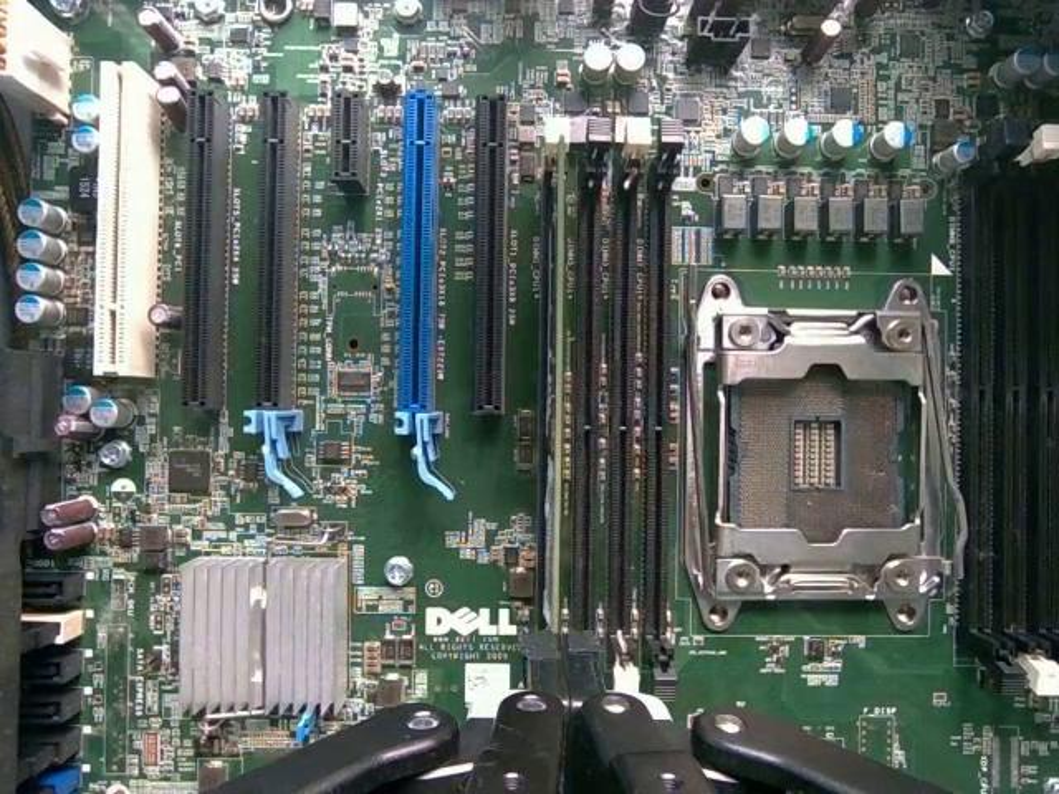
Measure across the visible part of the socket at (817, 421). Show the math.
Physical size ≈ 8.3 cm
Opposite edges: (817, 315), (817, 601)
Size in pixels = 601 - 315 = 286 px
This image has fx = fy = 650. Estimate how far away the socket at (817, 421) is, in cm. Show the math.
Depth = focal length × physical size / size in pixels = 650 × 8.3 / 286 = 18.9 cm
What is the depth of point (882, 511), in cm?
19.0
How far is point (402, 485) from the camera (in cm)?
19.1
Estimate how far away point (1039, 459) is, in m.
0.190
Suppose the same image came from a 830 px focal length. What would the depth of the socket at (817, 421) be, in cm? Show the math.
Depth = focal length × physical size / size in pixels = 830 × 8.3 / 286 = 24.1 cm
